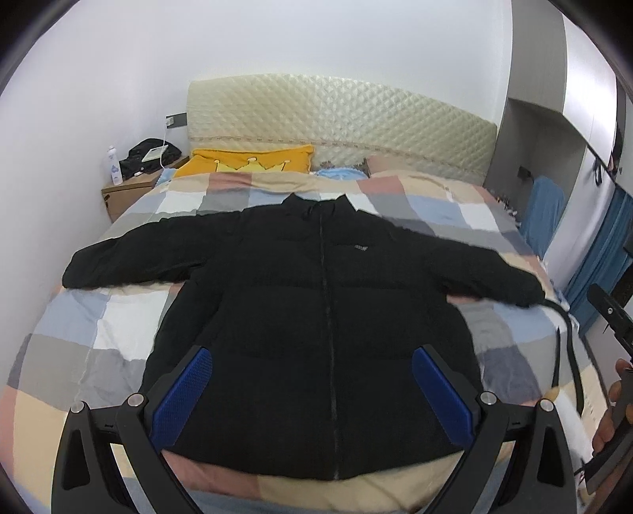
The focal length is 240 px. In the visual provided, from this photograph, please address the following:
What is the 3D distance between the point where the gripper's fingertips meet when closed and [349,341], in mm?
255

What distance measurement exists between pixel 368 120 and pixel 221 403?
4.182 feet

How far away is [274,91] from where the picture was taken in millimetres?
931

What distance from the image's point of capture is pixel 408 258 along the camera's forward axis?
569mm

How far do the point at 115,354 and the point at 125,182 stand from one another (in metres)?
1.081

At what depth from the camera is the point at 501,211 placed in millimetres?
921

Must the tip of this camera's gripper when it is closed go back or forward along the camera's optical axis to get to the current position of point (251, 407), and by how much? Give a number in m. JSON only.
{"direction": "forward", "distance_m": 0.142}

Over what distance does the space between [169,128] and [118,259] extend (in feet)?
3.807

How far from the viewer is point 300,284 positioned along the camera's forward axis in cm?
46.8

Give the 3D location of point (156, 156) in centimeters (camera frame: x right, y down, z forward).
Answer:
(-89.3, -67.9, 103.5)

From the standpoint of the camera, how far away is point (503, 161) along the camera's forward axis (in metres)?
1.062

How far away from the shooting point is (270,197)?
84.4cm

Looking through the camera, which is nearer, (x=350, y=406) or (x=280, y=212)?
(x=350, y=406)

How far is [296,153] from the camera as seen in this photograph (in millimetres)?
1031

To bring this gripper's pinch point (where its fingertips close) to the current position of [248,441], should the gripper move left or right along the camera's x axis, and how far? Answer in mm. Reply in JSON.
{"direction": "left", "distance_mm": 79}

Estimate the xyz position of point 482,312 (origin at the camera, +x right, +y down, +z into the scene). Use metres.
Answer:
(0.428, 0.090, 0.507)

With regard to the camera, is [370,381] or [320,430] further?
[370,381]

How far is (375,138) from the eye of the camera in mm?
1074

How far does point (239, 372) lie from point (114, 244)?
1.689 feet

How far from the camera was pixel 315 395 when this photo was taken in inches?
11.84

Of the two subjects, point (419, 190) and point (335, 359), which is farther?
point (419, 190)

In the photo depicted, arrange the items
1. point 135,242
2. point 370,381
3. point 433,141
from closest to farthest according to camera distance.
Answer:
point 370,381 → point 135,242 → point 433,141

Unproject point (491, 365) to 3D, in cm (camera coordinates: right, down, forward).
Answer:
(37.8, 18.9, 39.0)

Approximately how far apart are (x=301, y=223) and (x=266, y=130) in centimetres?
76.2

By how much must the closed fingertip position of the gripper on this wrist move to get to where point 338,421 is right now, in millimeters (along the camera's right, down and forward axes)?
(32, 153, 144)

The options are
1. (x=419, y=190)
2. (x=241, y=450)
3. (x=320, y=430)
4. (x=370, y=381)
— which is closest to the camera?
(x=241, y=450)

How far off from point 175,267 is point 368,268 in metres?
0.425
